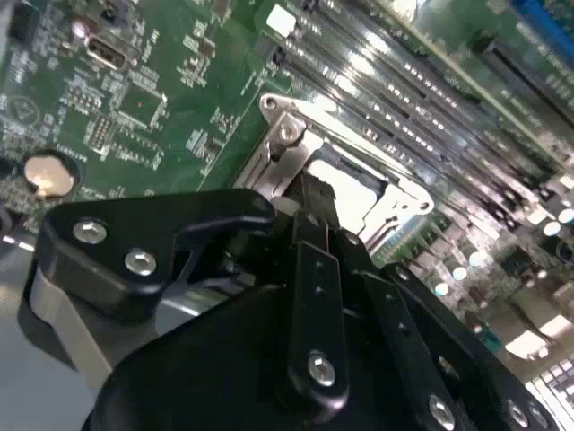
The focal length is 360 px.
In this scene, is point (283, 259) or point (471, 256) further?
point (471, 256)

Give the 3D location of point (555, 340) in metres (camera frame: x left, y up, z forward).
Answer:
(-0.158, -0.075, 0.206)

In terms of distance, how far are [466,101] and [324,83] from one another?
0.064 m

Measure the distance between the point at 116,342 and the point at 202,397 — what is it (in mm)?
21

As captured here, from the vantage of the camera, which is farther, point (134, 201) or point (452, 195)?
point (452, 195)

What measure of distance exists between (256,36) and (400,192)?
0.312ft

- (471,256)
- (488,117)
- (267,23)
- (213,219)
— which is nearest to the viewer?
(213,219)

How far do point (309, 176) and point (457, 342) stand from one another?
87 mm

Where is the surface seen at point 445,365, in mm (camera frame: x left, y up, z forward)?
(-46, -43, 100)

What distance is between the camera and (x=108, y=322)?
0.226 ft

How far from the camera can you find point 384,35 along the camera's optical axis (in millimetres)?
137

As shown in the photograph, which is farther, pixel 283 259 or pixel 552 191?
pixel 552 191

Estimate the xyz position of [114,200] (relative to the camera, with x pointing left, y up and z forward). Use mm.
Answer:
(41, 3, 84)

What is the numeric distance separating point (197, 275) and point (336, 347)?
0.166 feet

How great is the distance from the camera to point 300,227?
0.119m

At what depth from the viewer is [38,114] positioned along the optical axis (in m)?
0.147

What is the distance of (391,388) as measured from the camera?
0.072 metres

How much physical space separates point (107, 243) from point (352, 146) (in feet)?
0.368

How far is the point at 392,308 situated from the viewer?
0.307 ft

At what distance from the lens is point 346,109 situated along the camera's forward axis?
148mm

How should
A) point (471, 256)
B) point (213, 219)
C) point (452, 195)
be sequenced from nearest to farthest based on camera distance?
point (213, 219)
point (452, 195)
point (471, 256)

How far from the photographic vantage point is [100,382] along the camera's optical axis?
0.210ft

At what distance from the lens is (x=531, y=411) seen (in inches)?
3.29
